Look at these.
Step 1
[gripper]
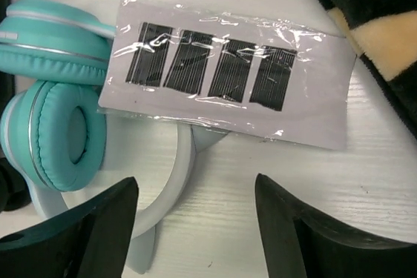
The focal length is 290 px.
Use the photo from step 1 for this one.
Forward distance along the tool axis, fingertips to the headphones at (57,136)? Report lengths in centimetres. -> approximately 5.2 centimeters
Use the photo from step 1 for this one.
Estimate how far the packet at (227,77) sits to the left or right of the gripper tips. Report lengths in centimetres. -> right: 2.0 centimeters
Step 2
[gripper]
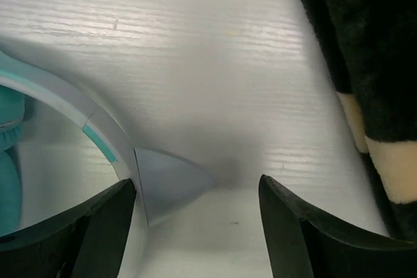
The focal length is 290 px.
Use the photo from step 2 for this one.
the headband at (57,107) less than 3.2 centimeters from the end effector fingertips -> no
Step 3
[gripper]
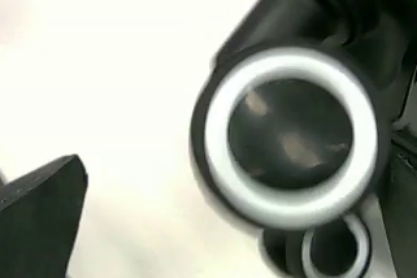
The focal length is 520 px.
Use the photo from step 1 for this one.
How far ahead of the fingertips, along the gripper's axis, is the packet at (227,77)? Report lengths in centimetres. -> approximately 8.7 centimeters
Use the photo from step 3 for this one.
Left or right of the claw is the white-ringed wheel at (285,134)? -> right
